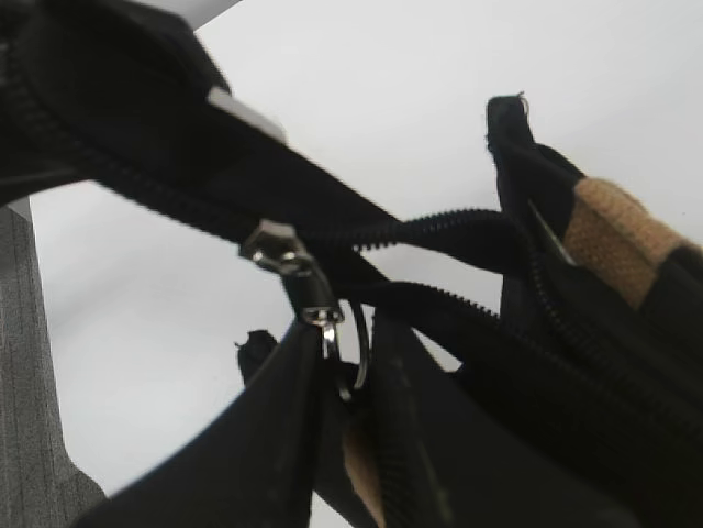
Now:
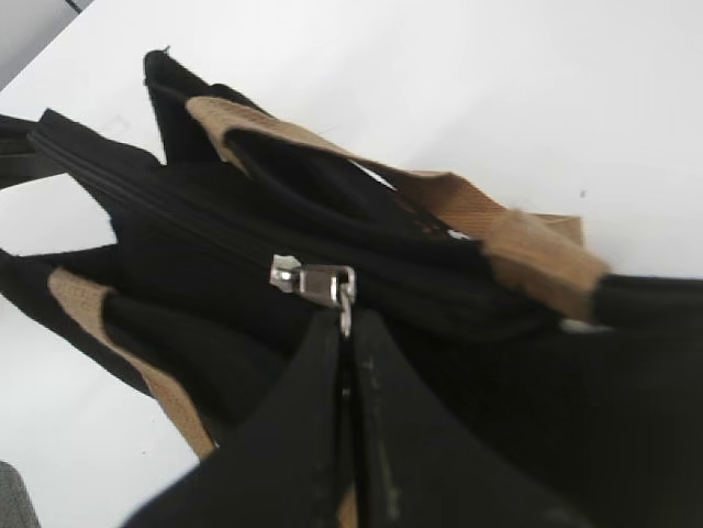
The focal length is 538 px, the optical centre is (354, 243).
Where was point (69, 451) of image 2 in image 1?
hidden
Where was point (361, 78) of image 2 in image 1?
[589, 132]
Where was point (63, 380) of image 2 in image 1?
[168, 395]
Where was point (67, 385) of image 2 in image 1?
[172, 403]
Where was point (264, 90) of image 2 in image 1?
[457, 120]
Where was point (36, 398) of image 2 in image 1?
[134, 408]
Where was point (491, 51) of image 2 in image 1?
out of view
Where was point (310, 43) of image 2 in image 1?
[522, 78]
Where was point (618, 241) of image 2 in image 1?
out of view
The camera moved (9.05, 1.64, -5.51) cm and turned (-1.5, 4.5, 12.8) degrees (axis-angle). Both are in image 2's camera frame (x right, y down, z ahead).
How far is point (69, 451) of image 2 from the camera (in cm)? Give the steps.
Same point in image 1: hidden, so can't triangulate
Estimated depth: about 37.3 cm
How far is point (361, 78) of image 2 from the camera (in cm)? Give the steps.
Same point in image 1: (589, 132)
Lens distortion: small
Corrected for the turn = (589, 132) rotated by (1.5, -4.5, -12.8) degrees = (511, 77)
Disparity in x = 511 - 361 = 150 px
Pixels from centre = 511 - 354 = 157 px
Depth = (focal length * move right - pixels from centre * move ahead) / disparity = (538 * 9.05 - 157 * (-5.51)) / 150 = (4868.9 - (-865.07)) / 150 = 5733.97 / 150 = 38.2 cm
